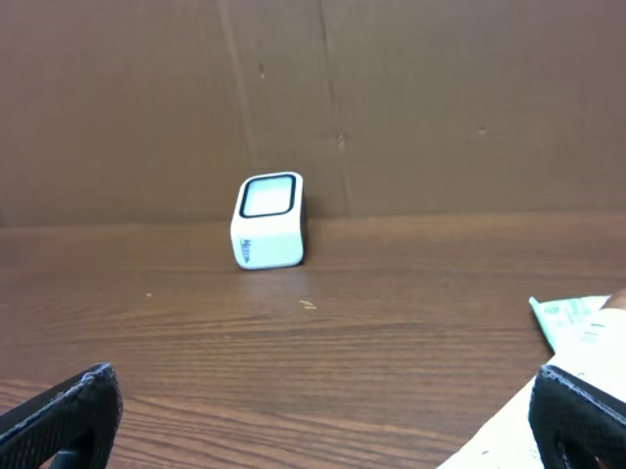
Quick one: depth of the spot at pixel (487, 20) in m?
0.497 m

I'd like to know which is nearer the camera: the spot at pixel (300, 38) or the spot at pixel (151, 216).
the spot at pixel (300, 38)

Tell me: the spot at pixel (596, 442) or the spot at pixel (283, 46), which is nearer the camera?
the spot at pixel (596, 442)

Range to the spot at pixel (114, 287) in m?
0.572 m

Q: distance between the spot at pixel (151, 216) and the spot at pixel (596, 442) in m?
0.807 m

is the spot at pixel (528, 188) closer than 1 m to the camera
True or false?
true

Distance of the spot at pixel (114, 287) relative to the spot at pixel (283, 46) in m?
0.403 m

